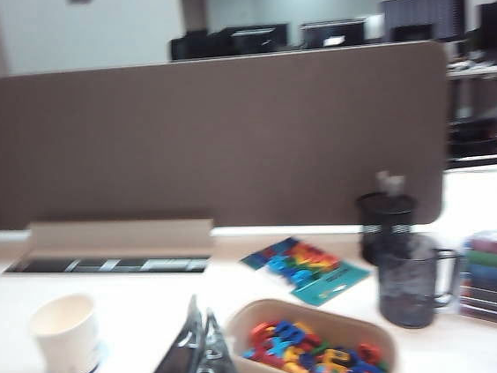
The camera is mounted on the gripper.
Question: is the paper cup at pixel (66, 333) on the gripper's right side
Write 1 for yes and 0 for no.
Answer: 0

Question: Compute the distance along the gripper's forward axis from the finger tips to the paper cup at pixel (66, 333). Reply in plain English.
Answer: The forward distance from the fingertips along the approach axis to the paper cup at pixel (66, 333) is 0.20 m.

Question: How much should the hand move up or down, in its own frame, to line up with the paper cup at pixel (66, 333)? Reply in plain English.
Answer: The gripper's vertical error to the paper cup at pixel (66, 333), expressed in its own frame, is 0.29 m down.

